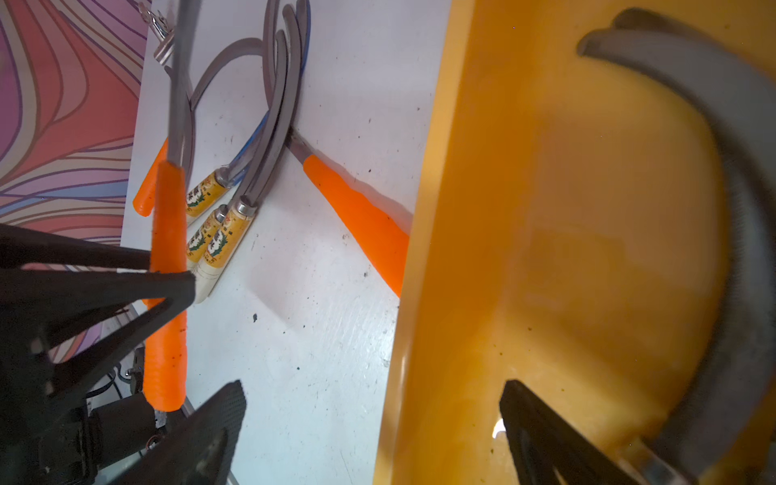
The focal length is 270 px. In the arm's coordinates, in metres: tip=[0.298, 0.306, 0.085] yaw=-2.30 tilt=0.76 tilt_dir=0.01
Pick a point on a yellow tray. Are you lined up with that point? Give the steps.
Yellow tray: at (546, 210)
Spot straight below the gripper: (392, 386)
Error right in the picture ≈ 0.051 m
Error up in the picture ≈ 0.068 m
Picture right, in the arm's axes = (cos(yaw), sin(yaw)) = (cos(-2.30), sin(-2.30)) = (-0.666, -0.746)
Picture up, in the arm's axes = (-sin(yaw), cos(yaw)) = (0.746, -0.666)
Move = error right × picture right + error up × picture up = 0.051 × (-0.666, -0.746) + 0.068 × (0.746, -0.666) = (0.017, -0.083) m
New position = tip + move = (0.298, 0.306) + (0.017, -0.083) = (0.315, 0.223) m
Distance to move = √(0.017² + (-0.083)²) = 0.085 m
Lined up (within 0.02 m)? 0.085 ≥ 0.02, so no
